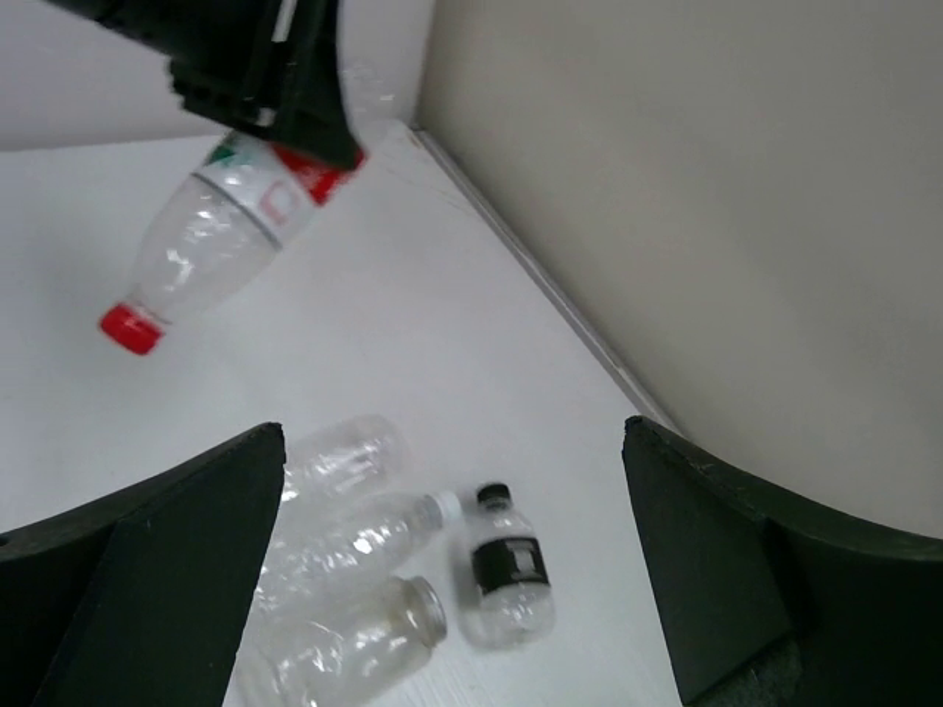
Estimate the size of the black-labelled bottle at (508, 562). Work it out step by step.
Physical size ≈ 13.4 cm
Edge pixels: (496, 484), (522, 642)
Size in the image = √((522 - 496)² + (642 - 484)²) = 160 px
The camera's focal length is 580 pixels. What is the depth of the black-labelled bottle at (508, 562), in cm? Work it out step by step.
Distance from the camera = focal length · physical size / size in the image = 580 · 13.4 / 160 = 48.6 cm
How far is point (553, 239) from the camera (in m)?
0.818
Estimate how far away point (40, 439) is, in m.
0.479
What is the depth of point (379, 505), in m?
0.534
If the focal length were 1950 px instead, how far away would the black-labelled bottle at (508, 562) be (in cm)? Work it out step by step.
Distance from the camera = focal length · physical size / size in the image = 1950 · 13.4 / 160 = 163.3 cm
